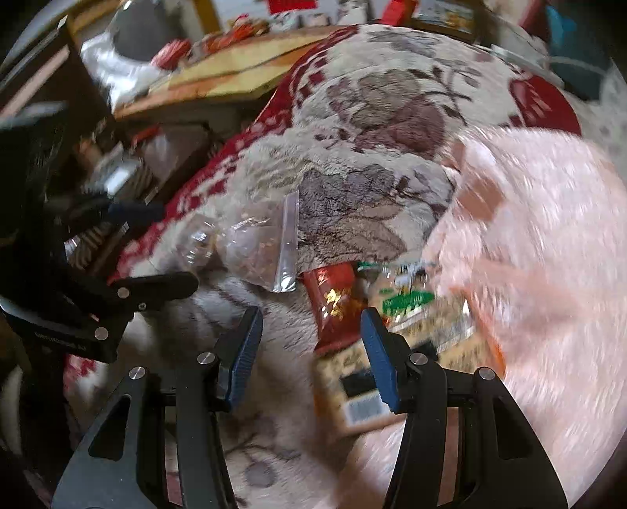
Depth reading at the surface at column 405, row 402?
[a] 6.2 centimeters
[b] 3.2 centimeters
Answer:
a
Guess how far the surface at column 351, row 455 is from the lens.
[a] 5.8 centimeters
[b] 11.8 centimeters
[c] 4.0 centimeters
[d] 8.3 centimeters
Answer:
b
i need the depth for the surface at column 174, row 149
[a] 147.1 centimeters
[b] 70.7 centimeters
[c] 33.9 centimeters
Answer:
c
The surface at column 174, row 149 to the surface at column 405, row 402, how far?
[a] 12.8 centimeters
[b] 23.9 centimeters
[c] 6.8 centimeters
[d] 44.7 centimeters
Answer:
d
